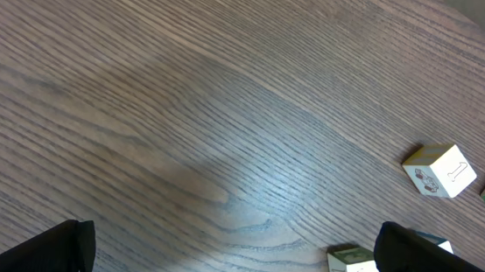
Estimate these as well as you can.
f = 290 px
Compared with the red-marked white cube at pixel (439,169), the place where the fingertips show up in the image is lower.
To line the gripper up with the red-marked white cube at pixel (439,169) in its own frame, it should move 16.2 centimeters to the right and 4.3 centimeters down.
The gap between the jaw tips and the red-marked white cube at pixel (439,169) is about 20.0 centimeters.
